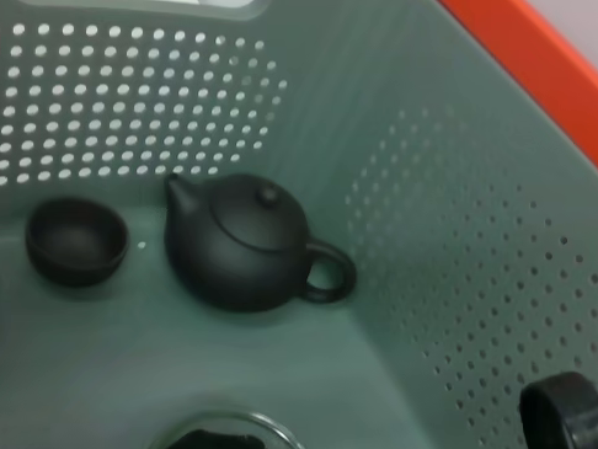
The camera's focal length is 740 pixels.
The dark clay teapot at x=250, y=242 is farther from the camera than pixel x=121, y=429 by 0.056 metres.
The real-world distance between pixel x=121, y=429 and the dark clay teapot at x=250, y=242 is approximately 0.113 metres.
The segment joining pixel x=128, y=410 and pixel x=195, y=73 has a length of 0.162 metres.
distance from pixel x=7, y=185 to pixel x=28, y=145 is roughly 0.024 metres
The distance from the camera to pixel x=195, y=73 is 0.364 metres.
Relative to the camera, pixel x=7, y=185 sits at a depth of 0.359 metres.
